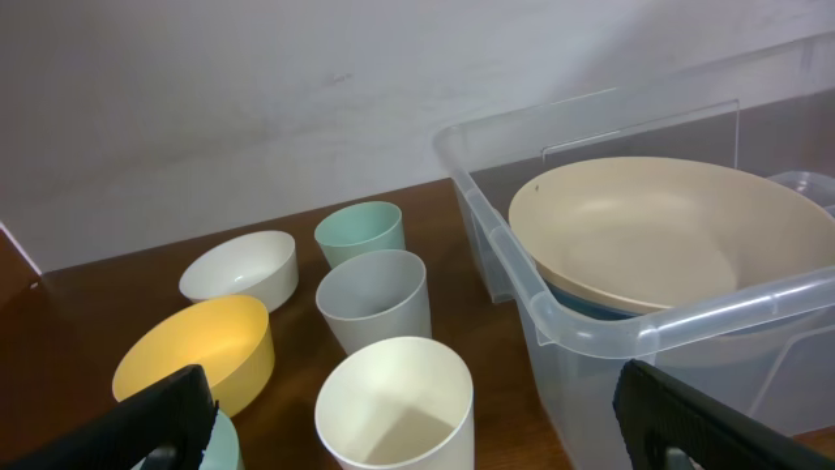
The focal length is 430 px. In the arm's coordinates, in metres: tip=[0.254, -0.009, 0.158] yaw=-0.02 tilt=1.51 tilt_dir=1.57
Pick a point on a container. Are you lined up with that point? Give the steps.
Container: at (735, 112)
Going straight down, the gripper lands: below the image
Gap right in the image ≈ 0.284 m
Gap up in the image ≈ 0.333 m
Image right, in the arm's axes = (cos(yaw), sin(yaw)) = (cos(-0.02), sin(-0.02)) = (1.000, -0.020)
Image up, in the arm's axes = (-sin(yaw), cos(yaw)) = (0.020, 1.000)
Move = gap right · image right + gap up · image up = 0.284 · (1.000, -0.020) + 0.333 · (0.020, 1.000) = (0.291, 0.327) m
Target = tip + move = (0.254, -0.009) + (0.291, 0.327) = (0.545, 0.318) m
Distance to move = √(0.291² + 0.327²) = 0.438 m
Lined up (within 0.02 m)? 0.438 ≥ 0.02, so no
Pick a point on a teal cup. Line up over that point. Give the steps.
Teal cup: at (360, 229)
Going straight down, the gripper lands: below the image
Gap right in the image ≈ -0.078 m
Gap up in the image ≈ 0.285 m
Image right, in the arm's axes = (cos(yaw), sin(yaw)) = (cos(-0.02), sin(-0.02)) = (1.000, -0.020)
Image up, in the arm's axes = (-sin(yaw), cos(yaw)) = (0.020, 1.000)
Move = gap right · image right + gap up · image up = -0.078 · (1.000, -0.020) + 0.285 · (0.020, 1.000) = (-0.072, 0.287) m
Target = tip + move = (0.254, -0.009) + (-0.072, 0.287) = (0.182, 0.278) m
Distance to move = √((-0.072)² + 0.287²) = 0.296 m
Already lined up (within 0.02 m)? 0.296 ≥ 0.02, so no
